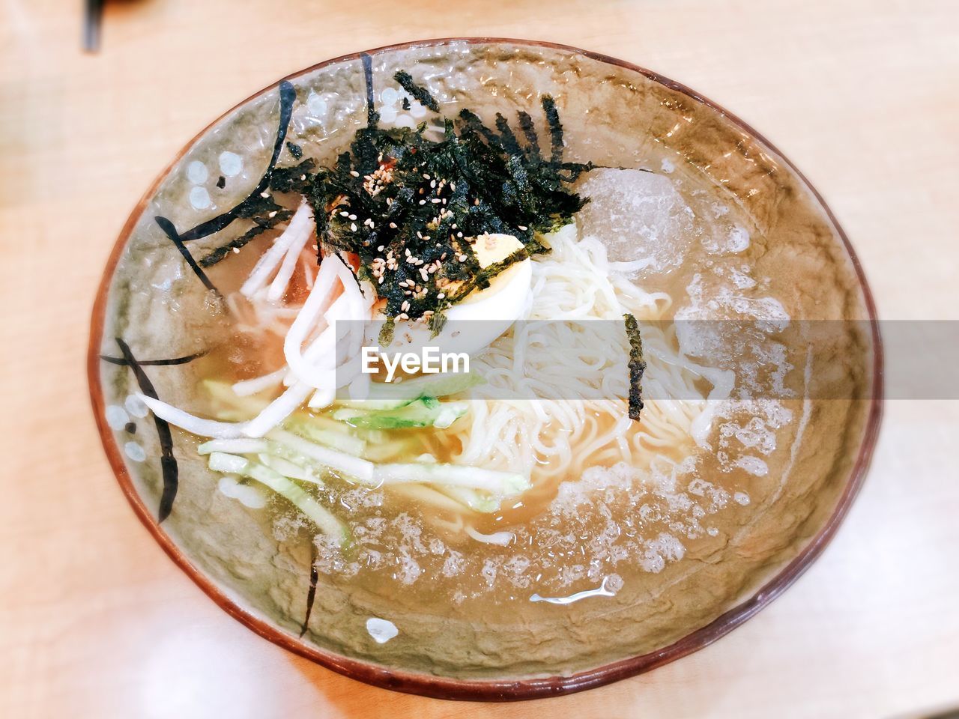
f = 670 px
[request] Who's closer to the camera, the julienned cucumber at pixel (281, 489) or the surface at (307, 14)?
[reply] the julienned cucumber at pixel (281, 489)
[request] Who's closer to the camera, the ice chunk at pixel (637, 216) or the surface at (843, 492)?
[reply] the surface at (843, 492)
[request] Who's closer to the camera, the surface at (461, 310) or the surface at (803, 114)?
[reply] the surface at (461, 310)
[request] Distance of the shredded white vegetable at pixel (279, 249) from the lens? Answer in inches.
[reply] 7.2 in
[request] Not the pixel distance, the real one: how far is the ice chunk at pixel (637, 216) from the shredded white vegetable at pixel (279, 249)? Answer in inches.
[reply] 4.0 in
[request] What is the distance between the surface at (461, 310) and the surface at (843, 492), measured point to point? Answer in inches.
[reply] 3.7 in
